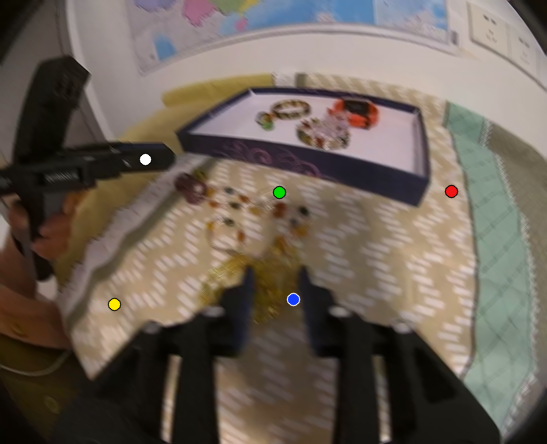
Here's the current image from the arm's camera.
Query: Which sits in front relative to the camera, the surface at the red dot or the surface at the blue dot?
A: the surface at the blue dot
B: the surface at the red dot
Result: A: the surface at the blue dot
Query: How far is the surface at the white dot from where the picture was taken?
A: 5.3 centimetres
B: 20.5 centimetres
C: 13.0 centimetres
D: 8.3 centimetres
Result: C: 13.0 centimetres
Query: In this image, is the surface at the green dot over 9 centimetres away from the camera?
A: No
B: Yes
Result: B: Yes
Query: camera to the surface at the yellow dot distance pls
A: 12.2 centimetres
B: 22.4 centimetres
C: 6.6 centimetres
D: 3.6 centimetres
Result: A: 12.2 centimetres
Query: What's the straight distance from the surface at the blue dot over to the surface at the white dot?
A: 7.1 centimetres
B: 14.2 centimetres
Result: B: 14.2 centimetres
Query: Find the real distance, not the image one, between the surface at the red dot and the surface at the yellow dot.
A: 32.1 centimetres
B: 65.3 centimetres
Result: A: 32.1 centimetres
